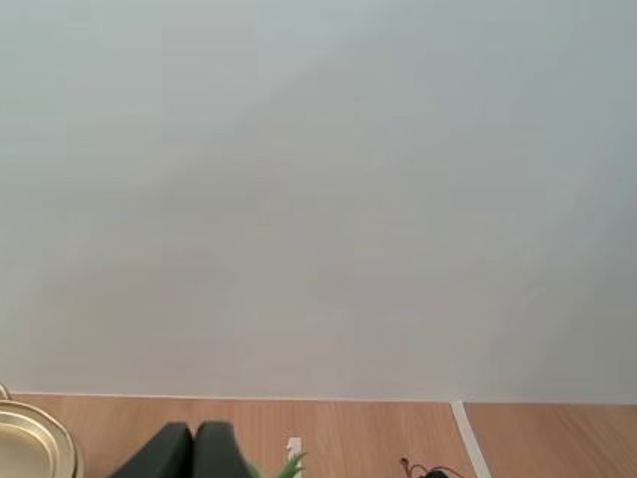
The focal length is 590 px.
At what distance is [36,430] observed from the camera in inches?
16.92

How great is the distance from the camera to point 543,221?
52.3 cm

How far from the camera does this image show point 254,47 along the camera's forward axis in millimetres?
456

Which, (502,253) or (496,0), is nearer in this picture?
(496,0)

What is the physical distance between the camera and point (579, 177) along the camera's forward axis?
509 millimetres

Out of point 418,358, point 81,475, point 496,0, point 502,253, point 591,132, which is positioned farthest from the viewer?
point 418,358

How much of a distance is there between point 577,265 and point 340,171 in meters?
0.231

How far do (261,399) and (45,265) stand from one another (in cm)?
25.1

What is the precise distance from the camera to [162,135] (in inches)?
18.91

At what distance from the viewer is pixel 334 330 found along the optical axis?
1.843 ft

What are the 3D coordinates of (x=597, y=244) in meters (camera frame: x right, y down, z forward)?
(0.242, 0.007, 0.534)

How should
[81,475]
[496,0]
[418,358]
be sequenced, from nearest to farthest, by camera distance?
[81,475] → [496,0] → [418,358]

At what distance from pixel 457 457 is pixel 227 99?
36.9cm

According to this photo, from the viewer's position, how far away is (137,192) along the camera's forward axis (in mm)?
500

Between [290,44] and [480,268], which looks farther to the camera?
[480,268]

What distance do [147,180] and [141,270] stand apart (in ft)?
0.291

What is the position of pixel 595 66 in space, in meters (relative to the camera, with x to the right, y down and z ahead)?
(0.208, -0.129, 0.474)

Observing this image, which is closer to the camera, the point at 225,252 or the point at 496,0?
the point at 496,0

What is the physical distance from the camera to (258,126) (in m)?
0.481

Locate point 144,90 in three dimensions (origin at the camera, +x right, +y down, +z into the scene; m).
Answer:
(-0.139, -0.118, 0.465)

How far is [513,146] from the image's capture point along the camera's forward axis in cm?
49.6

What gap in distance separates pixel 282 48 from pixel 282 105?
0.140 ft

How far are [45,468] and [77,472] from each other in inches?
0.95
